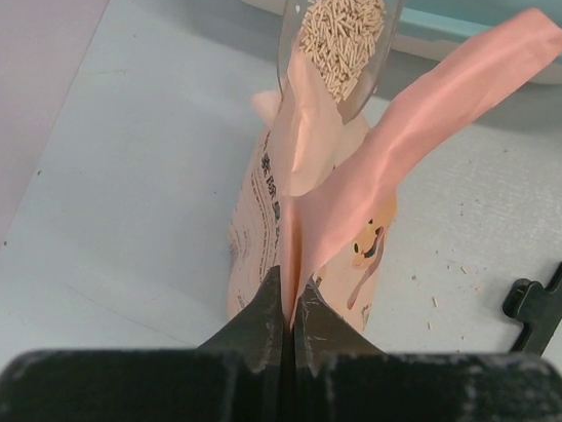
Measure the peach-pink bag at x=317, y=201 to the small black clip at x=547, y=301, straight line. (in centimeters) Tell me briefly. Somewhere around 31.8 centimetres.
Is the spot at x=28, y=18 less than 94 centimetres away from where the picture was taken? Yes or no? yes
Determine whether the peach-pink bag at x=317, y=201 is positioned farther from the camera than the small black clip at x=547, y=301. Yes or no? no
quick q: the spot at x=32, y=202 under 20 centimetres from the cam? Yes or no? no
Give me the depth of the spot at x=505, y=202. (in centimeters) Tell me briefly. Roughly 35.5 centimetres from the viewpoint.
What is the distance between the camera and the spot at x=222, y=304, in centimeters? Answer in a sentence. The camera is 40.6 centimetres from the spot at x=222, y=304.
